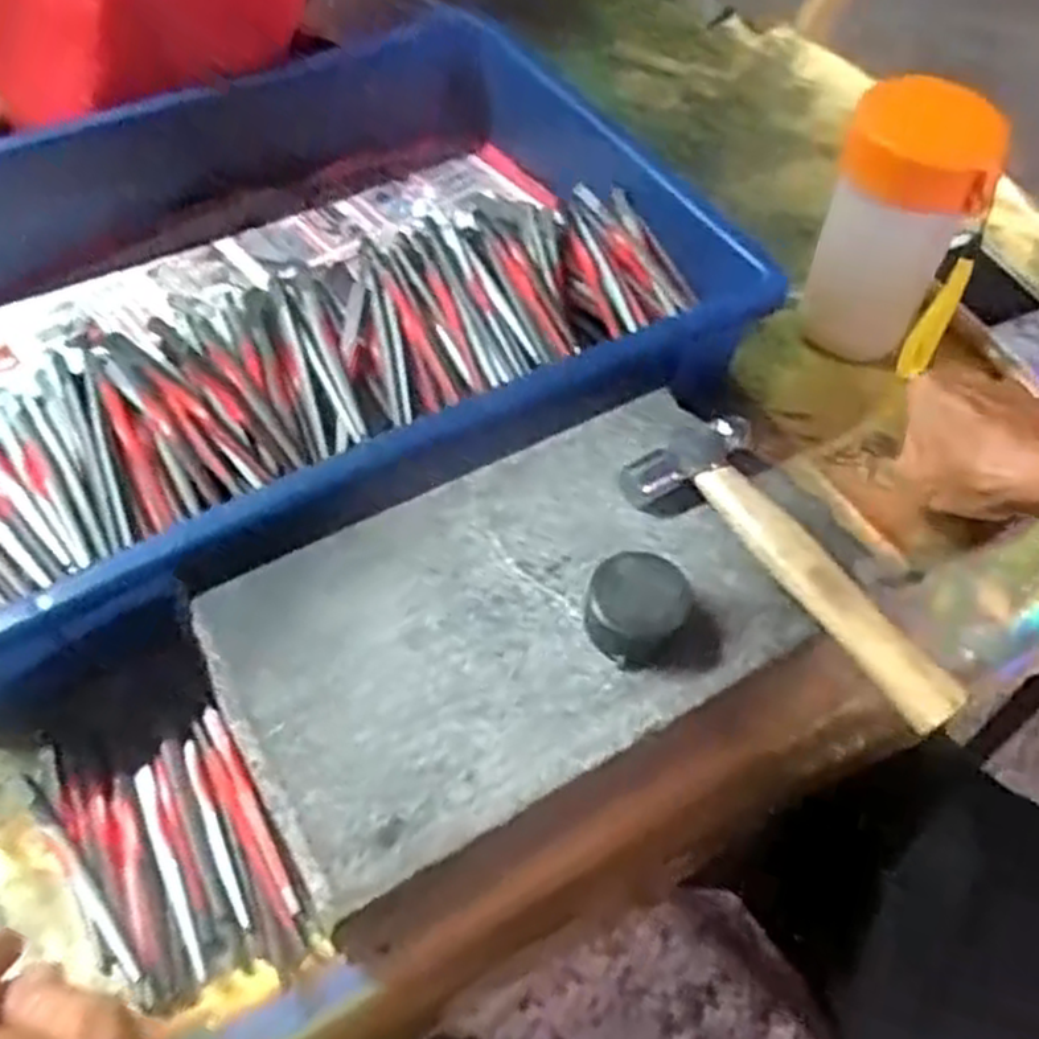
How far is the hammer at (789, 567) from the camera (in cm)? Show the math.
Edges: (651, 450), (966, 701)
Physical size parallel to the image plane ≈ 15.7 cm
Apparent size = √((966 − 651)² + (701 − 450)²) = 403 px
Focal length ≈ 1030 px
Distance from the camera = focal length × physical size ÷ apparent size = 1030 × 15.7 ÷ 403 = 40.1 cm
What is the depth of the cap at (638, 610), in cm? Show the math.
Edges: (638, 551), (638, 668)
Physical size parallel to the image plane ≈ 4.4 cm
Apparent size = 668 − 551 = 117 px
Distance from the camera = focal length × physical size ÷ apparent size = 1030 × 4.4 ÷ 117 = 38.7 cm
